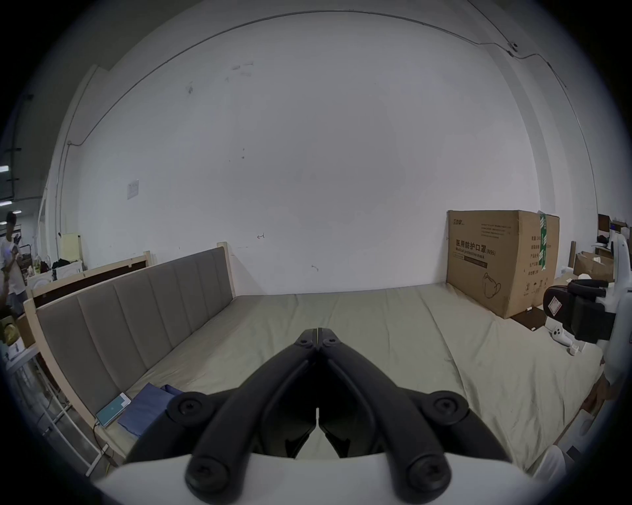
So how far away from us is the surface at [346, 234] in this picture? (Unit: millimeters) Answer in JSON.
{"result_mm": 1132}
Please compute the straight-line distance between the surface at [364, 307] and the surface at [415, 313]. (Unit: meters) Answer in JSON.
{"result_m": 0.264}
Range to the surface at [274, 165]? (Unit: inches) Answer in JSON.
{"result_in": 42.7}
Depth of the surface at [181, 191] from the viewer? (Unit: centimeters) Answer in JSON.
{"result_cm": 114.6}
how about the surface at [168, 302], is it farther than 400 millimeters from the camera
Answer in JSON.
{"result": true}
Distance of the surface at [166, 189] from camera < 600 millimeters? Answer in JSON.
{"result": false}
